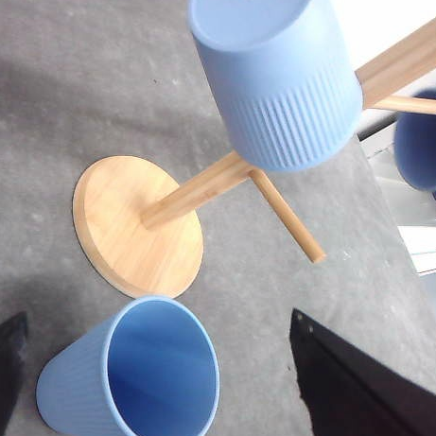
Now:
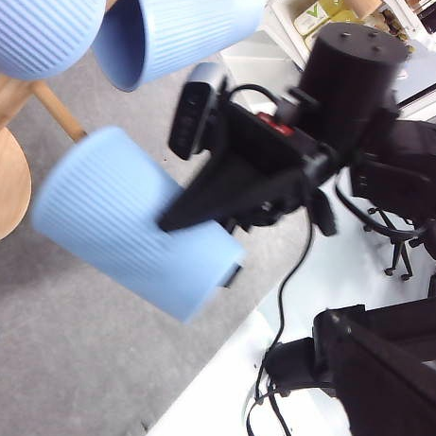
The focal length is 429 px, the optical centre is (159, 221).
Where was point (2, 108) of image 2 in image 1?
[217, 186]
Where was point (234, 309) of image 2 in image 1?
out of view
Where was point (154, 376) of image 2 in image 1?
out of view
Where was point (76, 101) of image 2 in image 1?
[244, 191]
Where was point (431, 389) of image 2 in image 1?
on the gripper
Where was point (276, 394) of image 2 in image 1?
out of view
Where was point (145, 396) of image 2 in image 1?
out of view
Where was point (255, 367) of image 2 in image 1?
out of view
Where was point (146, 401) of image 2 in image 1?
out of view
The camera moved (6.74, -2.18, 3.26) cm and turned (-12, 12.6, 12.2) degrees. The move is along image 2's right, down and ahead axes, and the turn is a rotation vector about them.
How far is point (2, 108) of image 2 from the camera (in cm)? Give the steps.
Same point in image 1: (217, 186)
Lens distortion: small
Without the rotation = (217, 186) rotated by (12, -12.6, -12.2) degrees = (104, 91)
Parallax in x = 104 - 2 = 102 px
Pixels from centre = 104 - 159 = -55 px
Depth = (focal length * move right - pixels from centre * move ahead) / parallax = (429 * 6.74 - (-55) * 3.26) / 102 = (2891.46 - (-179.3)) / 102 = 3070.76 / 102 = 30.1 cm
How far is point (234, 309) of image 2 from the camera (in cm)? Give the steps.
Same point in image 1: out of view, so can't triangulate
Depth by eye: about 58.2 cm
